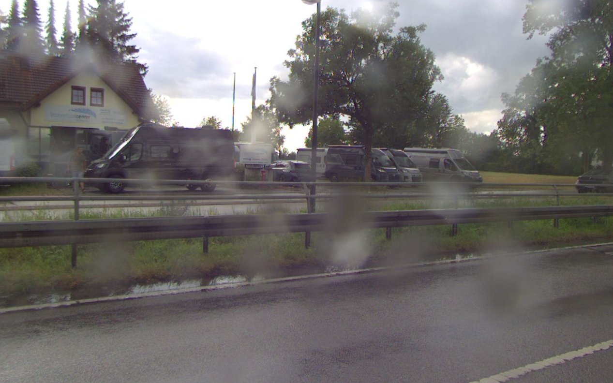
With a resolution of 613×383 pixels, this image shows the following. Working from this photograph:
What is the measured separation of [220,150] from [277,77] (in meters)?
6.65

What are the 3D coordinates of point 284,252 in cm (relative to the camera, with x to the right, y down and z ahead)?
(-39, 98, 802)

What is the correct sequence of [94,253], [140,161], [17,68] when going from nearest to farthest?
[94,253], [140,161], [17,68]

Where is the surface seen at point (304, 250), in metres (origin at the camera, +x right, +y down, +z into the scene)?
(-0.05, 0.95, 8.10)

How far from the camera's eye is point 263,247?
8040mm

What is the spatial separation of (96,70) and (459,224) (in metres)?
25.6

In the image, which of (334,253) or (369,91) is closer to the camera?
(334,253)

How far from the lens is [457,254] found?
1008cm

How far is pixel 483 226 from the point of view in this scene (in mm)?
12232

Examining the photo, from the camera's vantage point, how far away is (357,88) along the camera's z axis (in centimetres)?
2462

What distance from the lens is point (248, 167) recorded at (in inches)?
992

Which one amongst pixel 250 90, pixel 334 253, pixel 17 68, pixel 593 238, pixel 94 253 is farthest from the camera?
pixel 17 68

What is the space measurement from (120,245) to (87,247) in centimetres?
55

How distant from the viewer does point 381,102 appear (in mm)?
28374

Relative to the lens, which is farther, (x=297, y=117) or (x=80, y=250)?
(x=297, y=117)

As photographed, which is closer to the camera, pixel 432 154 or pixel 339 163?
pixel 339 163

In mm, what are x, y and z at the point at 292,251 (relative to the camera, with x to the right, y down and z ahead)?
(-244, 958, 8036)

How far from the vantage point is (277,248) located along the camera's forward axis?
26.1 ft

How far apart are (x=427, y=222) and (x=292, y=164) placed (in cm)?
1664

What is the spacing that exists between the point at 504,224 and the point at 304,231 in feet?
18.8

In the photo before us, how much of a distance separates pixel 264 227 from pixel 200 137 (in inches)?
539

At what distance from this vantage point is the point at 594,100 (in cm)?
4342

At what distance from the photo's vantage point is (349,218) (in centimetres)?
889
